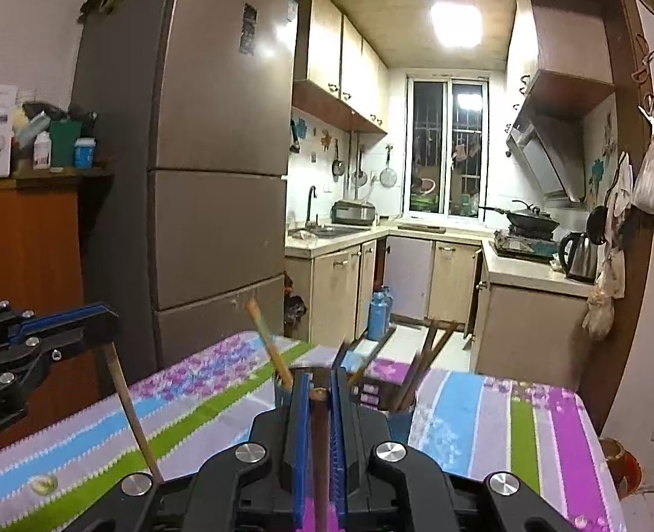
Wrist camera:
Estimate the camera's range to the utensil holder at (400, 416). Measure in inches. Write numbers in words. Thirteen inches
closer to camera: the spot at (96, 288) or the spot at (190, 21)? The spot at (190, 21)
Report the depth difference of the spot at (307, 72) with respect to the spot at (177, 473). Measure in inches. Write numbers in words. Fifty-five inches
